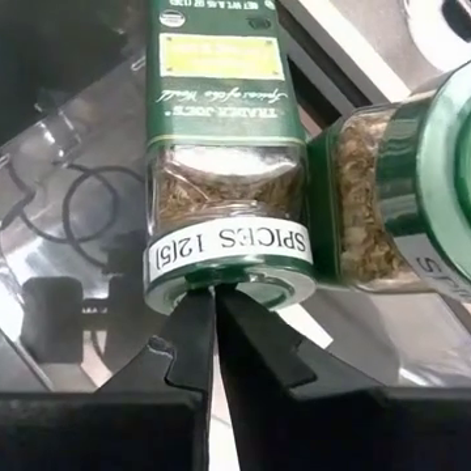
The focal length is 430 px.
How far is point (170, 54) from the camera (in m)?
0.114
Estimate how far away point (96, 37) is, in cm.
18.6
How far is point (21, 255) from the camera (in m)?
0.175
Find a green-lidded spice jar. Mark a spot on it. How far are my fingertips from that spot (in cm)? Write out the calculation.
Where the fingertips would meet: pixel (224, 304), depth: about 10.9 cm
Green-lidded spice jar: pixel (226, 145), depth: about 10.5 cm
Ahead = object depth - fingertip depth = 10.5 - 10.9 = -0.4 cm
Right of the fingertips: about 0.0 cm
Down from the fingertips: about -4.0 cm
Distance = sqrt(ahead^2 + right^2 + down^2) = sqrt((-0.4)^2 + 0.0^2 + (-4.0)^2) = 4.0 cm
